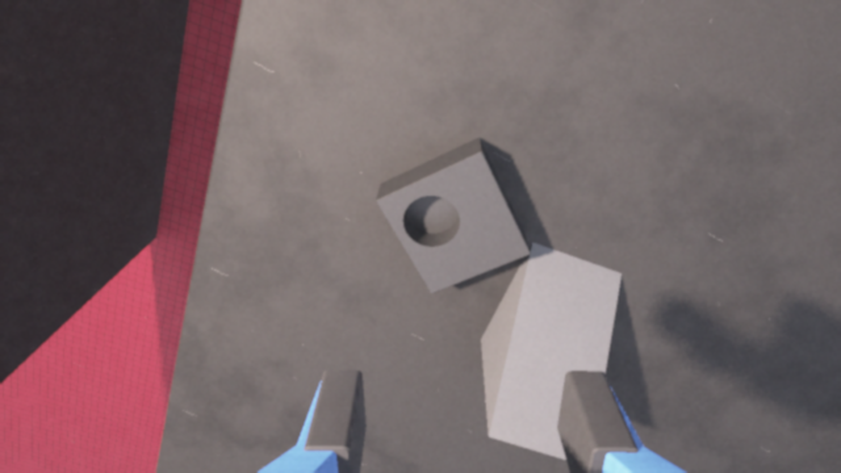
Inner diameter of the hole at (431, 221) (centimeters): 3.6 centimetres
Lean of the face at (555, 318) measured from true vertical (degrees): 45 degrees
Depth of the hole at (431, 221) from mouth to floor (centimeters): 1.9 centimetres
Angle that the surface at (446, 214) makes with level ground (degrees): 0 degrees
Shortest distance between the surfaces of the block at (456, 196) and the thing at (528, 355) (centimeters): 0.9 centimetres
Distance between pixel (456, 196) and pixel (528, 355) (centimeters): 11.6 centimetres
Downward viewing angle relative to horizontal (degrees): 62 degrees
